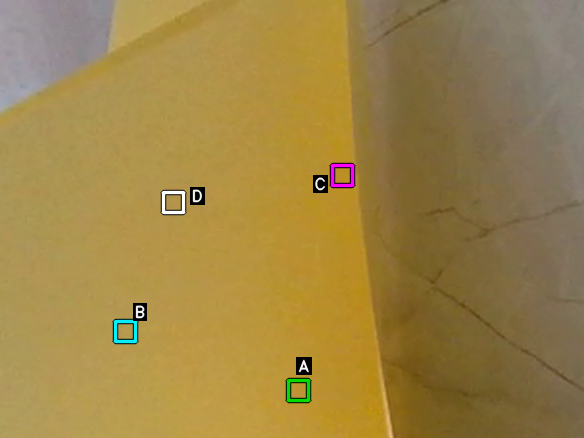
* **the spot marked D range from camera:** 10.9 cm.
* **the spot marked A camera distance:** 11.3 cm.
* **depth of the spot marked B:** 11.4 cm.
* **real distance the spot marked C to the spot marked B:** 3.9 cm.
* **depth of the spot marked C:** 10.9 cm.
